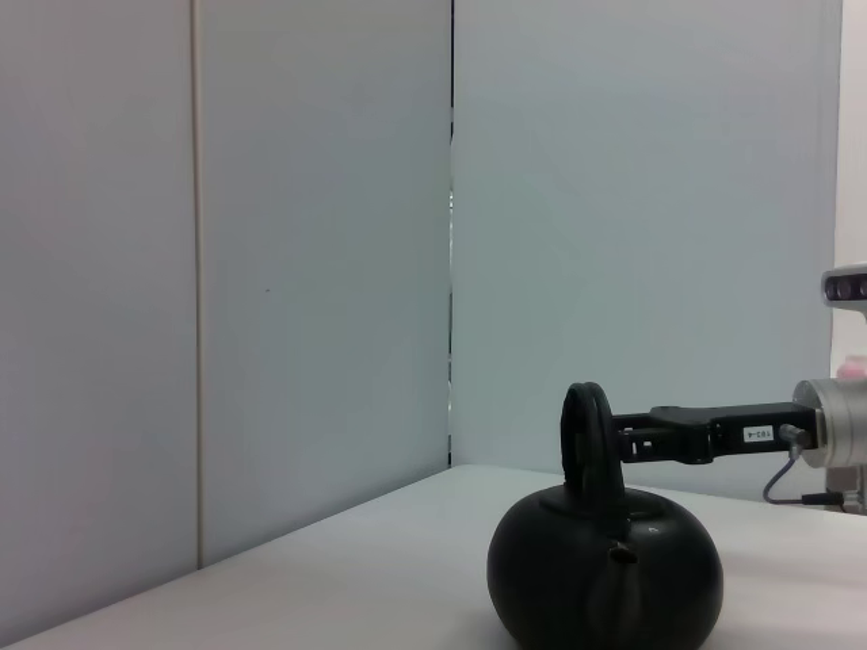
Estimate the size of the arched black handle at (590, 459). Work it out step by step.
Physical size ≈ 7.6 cm
Opposite edges: (579, 383), (599, 513)
Apparent size = sqrt((599 - 579)^2 + (513 - 383)^2) = 132 px
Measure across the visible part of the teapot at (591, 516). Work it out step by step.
Physical size ≈ 10.3 cm
Opposite edges: (504, 516), (692, 516)
Apparent size = 692 - 504 = 188 px
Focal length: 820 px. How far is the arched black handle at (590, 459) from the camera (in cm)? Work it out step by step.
Distance from the camera = focal length * physical size / apparent size = 820 * 7.6 / 132 = 47.2 cm
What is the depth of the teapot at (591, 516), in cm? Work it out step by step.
Distance from the camera = focal length * physical size / apparent size = 820 * 10.3 / 188 = 44.9 cm
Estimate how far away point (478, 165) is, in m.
0.968
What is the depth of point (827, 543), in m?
0.686
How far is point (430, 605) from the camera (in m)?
0.554
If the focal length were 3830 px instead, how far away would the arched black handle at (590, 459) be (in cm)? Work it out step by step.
Distance from the camera = focal length * physical size / apparent size = 3830 * 7.6 / 132 = 220.5 cm
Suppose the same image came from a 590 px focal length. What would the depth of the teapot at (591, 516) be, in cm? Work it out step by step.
Distance from the camera = focal length * physical size / apparent size = 590 * 10.3 / 188 = 32.3 cm
